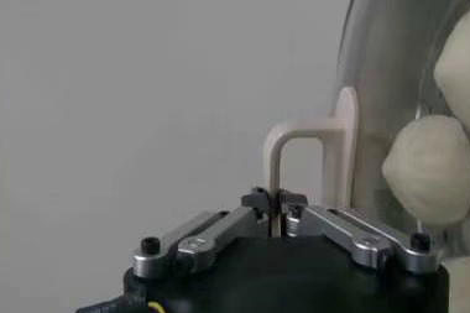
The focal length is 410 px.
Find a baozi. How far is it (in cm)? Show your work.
Pixel: (429, 162)
Edges: (409, 124), (457, 220)
Span in the image = √((457 − 409)² + (220 − 124)²) = 107 px
Real span ≈ 7.0 cm
Distance from the camera = focal length × real span / span in the image = 410 × 7.0 / 107 = 26.8 cm
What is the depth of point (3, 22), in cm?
50.8
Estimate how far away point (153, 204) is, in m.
0.540
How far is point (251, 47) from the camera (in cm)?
51.5
